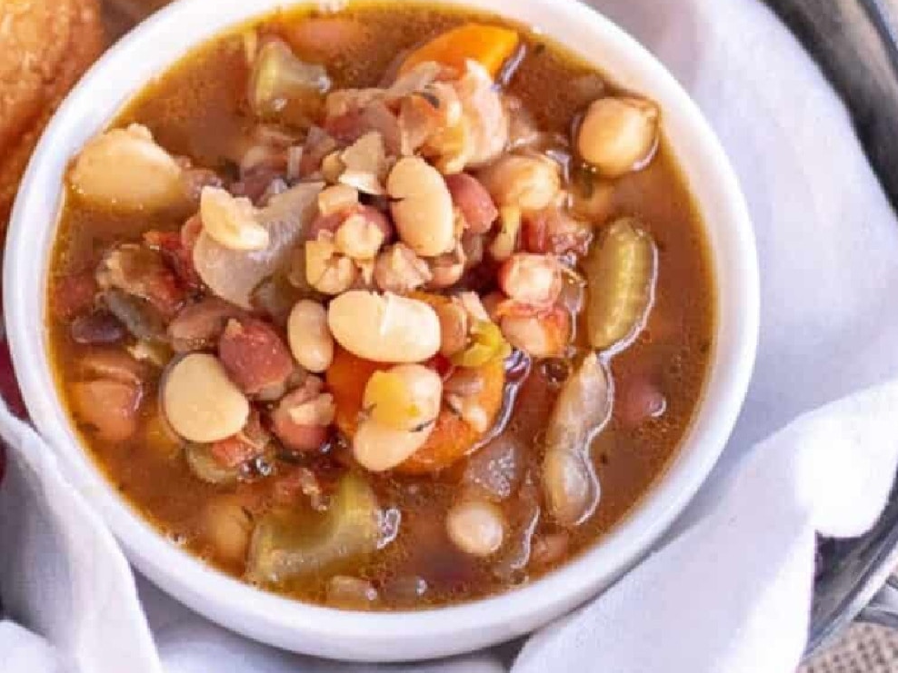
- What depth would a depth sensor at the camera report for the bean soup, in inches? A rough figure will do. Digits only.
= 16
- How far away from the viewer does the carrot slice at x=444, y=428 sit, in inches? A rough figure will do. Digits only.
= 16
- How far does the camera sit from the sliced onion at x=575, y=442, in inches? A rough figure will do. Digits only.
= 16
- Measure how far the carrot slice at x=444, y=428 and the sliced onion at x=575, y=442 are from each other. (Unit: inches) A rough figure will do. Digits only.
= 1
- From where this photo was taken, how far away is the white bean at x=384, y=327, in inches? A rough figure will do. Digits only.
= 16
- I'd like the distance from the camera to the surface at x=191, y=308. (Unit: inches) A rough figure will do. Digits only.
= 16
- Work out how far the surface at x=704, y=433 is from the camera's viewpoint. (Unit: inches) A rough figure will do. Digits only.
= 16
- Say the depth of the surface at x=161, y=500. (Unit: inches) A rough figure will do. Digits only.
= 16
